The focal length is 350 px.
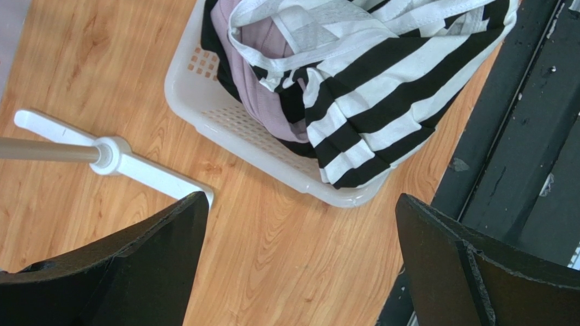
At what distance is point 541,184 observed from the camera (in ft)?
1.244

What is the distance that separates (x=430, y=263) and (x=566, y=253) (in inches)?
14.81

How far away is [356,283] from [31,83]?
2.008 feet

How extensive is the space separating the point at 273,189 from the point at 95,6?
408 millimetres

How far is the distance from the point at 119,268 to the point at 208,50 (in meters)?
0.361

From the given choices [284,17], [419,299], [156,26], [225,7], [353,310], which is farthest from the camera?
[156,26]

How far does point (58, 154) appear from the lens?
447 millimetres

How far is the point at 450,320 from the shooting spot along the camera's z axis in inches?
3.65

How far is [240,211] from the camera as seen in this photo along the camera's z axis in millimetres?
492

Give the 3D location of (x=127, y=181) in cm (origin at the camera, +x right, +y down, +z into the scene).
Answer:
(-24.7, 2.8, 54.8)

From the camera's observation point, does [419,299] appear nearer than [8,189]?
Yes

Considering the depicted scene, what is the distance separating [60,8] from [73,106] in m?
0.163

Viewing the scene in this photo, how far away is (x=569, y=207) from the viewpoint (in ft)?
1.212

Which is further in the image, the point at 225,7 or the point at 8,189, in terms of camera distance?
the point at 8,189

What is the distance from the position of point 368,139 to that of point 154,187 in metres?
0.343

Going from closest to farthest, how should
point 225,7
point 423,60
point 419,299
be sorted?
point 419,299 → point 423,60 → point 225,7

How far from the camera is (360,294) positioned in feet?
1.465

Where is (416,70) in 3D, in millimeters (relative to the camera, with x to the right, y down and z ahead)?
(93, -68, 254)

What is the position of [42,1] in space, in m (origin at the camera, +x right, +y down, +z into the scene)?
(-0.409, -0.268, 0.590)

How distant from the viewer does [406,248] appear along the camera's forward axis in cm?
13.1

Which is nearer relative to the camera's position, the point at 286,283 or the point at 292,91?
the point at 292,91

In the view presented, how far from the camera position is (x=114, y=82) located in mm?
551

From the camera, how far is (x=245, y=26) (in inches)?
12.37
